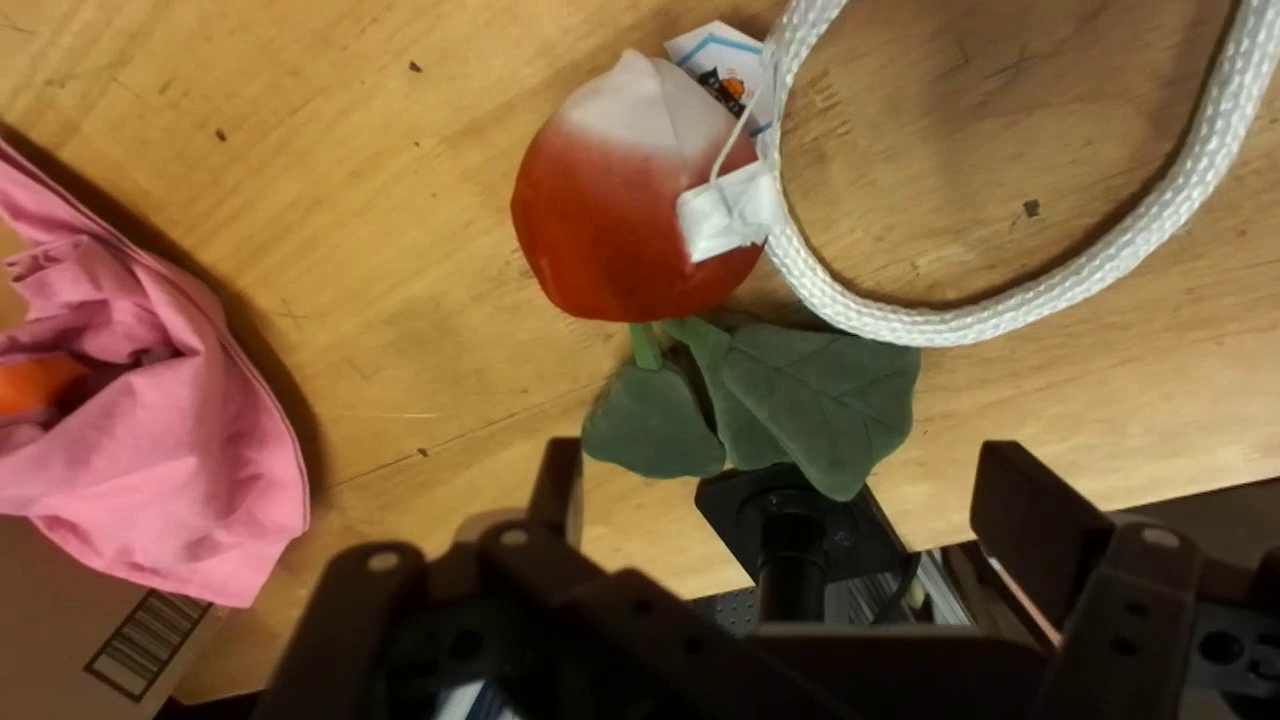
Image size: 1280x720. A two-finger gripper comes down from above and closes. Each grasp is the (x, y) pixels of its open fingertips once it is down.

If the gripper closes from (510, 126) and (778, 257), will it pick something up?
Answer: Yes

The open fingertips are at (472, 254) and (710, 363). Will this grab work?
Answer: No

